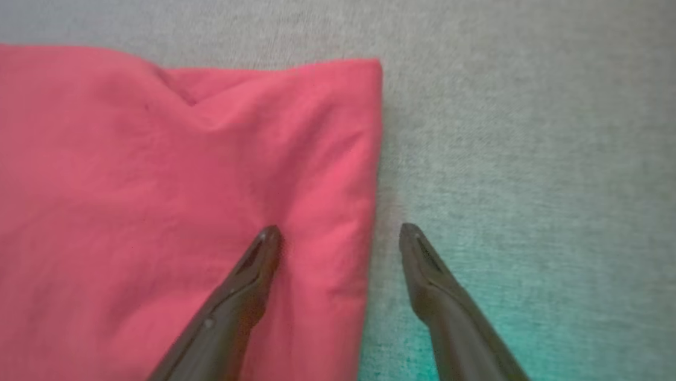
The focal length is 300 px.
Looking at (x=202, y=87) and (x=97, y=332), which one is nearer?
(x=97, y=332)

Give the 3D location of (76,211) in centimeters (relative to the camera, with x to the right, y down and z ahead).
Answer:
(-8.8, 0.7, 9.6)

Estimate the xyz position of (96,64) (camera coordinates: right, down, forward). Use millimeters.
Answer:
(-96, -50, 117)

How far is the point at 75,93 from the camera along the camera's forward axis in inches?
4.37

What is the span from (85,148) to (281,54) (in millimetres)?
93

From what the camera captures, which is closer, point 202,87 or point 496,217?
point 496,217

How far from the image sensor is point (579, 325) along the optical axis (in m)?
0.086

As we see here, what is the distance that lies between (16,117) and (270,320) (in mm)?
130

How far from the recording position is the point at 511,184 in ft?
0.345

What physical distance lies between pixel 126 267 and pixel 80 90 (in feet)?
0.240

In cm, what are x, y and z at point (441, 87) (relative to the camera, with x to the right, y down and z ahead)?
(4.3, -4.3, 12.6)

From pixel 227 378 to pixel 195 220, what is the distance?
54mm

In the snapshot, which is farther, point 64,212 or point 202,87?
point 202,87

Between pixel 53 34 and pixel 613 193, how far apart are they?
0.336 m

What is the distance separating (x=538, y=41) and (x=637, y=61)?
0.127ft

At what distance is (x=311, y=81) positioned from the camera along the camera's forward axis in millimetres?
110

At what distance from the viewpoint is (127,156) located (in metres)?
0.103

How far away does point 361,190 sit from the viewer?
0.101m

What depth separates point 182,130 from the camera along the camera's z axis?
10.4cm

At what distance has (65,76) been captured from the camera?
0.116 meters

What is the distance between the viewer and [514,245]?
97 mm
